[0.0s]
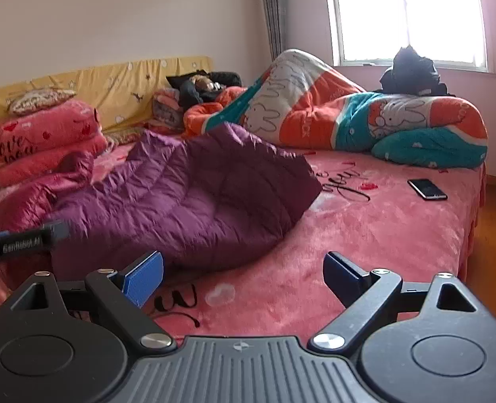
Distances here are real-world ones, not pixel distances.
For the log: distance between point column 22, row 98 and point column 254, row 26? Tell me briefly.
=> roughly 2.04 meters
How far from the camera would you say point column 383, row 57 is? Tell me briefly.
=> It's roughly 1.86 meters from the lens.
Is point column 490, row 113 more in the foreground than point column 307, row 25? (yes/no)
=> Yes
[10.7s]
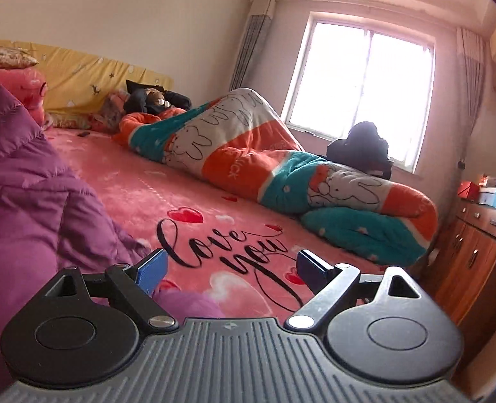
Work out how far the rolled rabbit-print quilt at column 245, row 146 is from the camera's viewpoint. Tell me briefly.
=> Depth: 0.74 meters.
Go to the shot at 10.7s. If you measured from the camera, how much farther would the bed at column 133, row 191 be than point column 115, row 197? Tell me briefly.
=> About 0.06 meters further away.
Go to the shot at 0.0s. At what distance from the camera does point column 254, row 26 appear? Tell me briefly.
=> It's roughly 2.33 meters from the lens.
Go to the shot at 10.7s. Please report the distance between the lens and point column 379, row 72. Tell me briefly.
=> About 1.59 meters from the camera.
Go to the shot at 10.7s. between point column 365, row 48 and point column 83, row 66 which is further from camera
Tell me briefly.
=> The farther one is point column 365, row 48.
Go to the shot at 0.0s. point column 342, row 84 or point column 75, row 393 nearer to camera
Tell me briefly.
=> Should be point column 75, row 393.
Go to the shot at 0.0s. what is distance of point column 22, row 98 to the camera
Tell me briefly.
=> Its depth is about 0.99 meters.
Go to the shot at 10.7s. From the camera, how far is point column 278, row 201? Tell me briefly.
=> Estimated at 0.64 meters.
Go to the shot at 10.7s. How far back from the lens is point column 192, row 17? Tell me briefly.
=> Around 1.57 meters.
